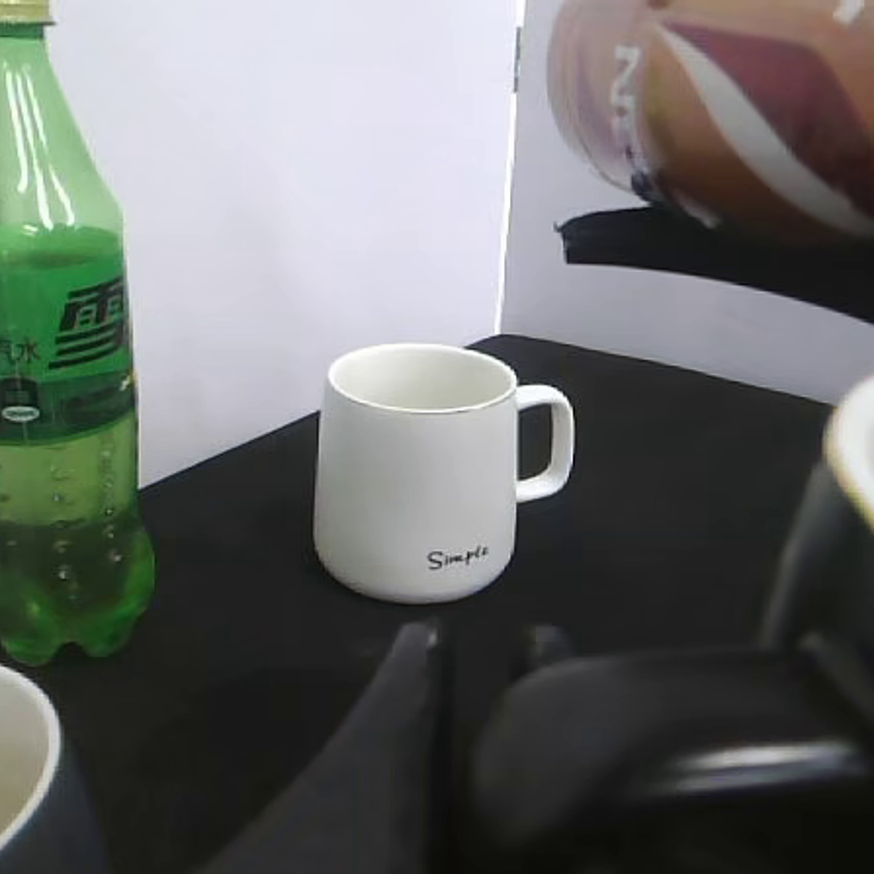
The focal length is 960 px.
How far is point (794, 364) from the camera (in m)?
0.67
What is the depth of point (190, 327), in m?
0.50
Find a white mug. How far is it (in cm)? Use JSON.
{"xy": [429, 472], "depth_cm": 39.0}
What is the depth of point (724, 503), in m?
0.51
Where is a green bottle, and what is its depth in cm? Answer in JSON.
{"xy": [43, 343], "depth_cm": 30.8}
